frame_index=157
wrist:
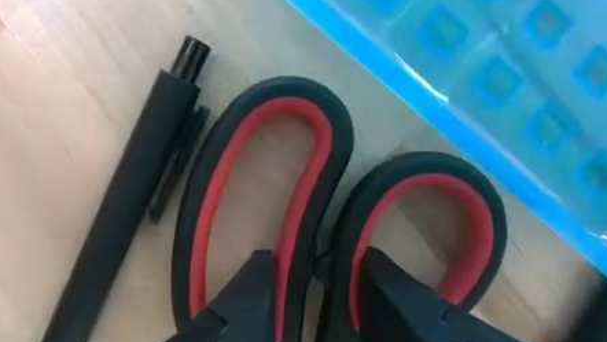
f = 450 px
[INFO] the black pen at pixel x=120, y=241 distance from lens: 9 cm.
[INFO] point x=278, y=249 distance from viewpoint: 10 cm.
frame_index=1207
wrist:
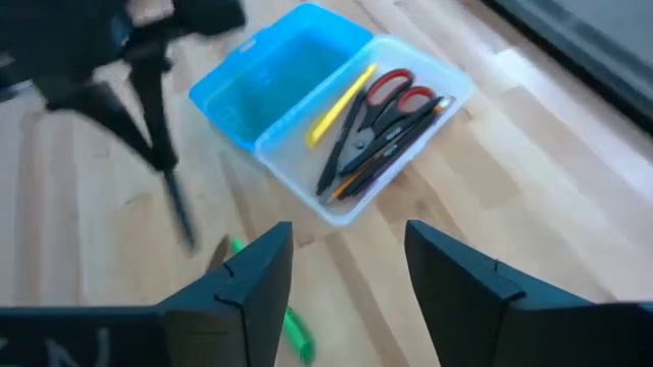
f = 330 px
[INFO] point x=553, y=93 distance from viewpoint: 37 cm.
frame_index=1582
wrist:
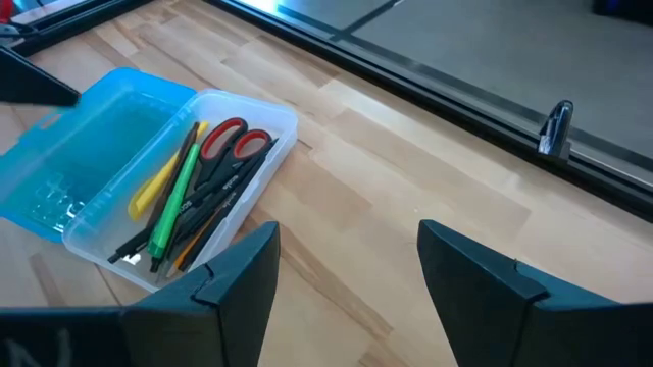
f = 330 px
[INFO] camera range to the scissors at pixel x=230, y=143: 36 cm.
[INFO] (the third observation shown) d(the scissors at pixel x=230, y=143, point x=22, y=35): 48 cm.
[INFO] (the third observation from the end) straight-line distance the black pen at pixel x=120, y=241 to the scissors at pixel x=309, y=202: 4 cm.
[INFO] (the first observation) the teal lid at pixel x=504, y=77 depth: 9 cm.
